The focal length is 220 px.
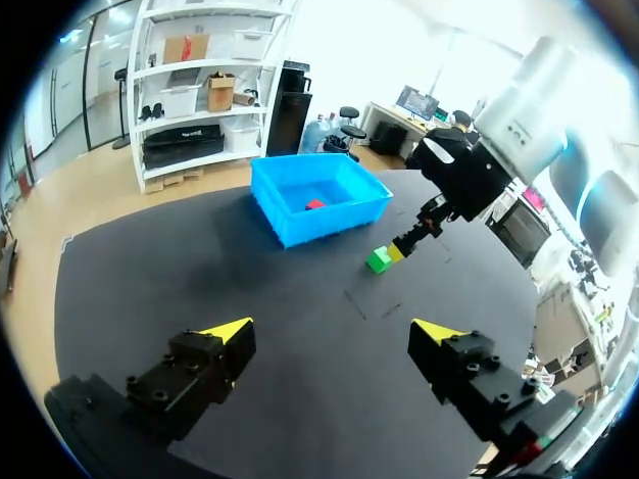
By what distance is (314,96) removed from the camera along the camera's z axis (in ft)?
6.348

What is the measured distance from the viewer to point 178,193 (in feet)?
4.368

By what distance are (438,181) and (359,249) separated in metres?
0.192

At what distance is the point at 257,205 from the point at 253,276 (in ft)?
0.504

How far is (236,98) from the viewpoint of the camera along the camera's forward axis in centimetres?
134.1

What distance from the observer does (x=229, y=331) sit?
0.087 meters

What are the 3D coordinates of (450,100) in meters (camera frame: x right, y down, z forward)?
(1.916, -2.102, 2.264)

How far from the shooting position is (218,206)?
36.3 cm

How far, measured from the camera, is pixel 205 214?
1.120ft

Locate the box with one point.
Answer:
(316, 204)

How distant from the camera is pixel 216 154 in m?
1.540

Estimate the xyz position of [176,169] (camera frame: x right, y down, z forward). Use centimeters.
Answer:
(-112.1, -54.9, 133.7)

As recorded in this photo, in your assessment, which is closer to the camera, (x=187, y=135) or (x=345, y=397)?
(x=345, y=397)

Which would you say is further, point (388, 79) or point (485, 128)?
point (388, 79)

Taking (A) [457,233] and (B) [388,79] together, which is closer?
(A) [457,233]

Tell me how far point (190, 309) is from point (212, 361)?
209mm

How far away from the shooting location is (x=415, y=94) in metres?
2.099

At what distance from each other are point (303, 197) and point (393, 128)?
2692 millimetres

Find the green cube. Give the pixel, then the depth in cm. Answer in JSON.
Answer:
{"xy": [379, 260], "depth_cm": 33.0}
